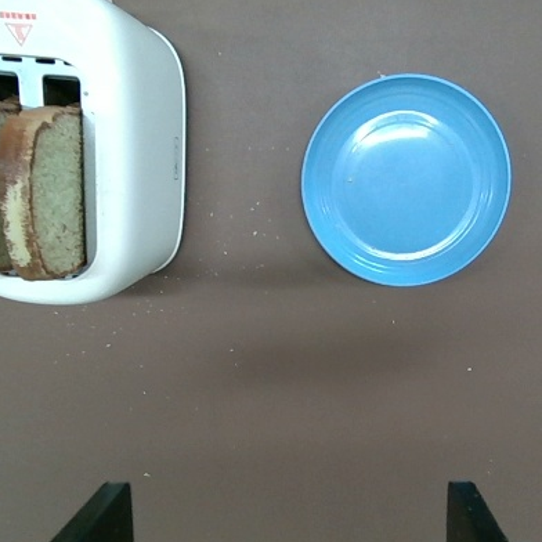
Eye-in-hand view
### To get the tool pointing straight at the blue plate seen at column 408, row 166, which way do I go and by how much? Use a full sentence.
You point straight at the blue plate after moving 9.0 centimetres to the right and 15.1 centimetres up.

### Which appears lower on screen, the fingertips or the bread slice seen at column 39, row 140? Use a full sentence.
The fingertips are lower in the photo.

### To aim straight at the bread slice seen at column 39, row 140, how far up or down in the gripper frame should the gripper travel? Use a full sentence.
The tool-frame vertical offset from the gripper line to the bread slice seen at column 39, row 140 comes out to 13.6 centimetres up.

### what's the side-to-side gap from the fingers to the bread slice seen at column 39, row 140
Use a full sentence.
Compared with the fingertips, the bread slice seen at column 39, row 140 sits off to the side by 15.4 centimetres to the left.

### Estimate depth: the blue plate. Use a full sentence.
Along the camera's viewing axis, the blue plate is 51.9 centimetres out.

